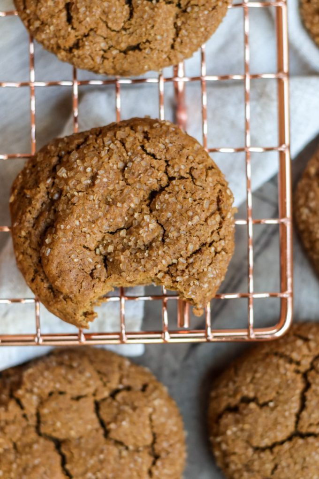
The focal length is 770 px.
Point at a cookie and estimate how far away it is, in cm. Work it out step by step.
Location: (121, 218)
Edges: (11, 233), (231, 200)
Apparent size = √((231 − 11)² + (233 − 200)²) = 222 px
Actual size ≈ 8.0 cm
Depth = focal length × actual size / apparent size = 770 × 8.0 / 222 = 27.7 cm
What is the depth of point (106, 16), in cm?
27.9
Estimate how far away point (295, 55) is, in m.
0.354
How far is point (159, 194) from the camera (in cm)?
27.4
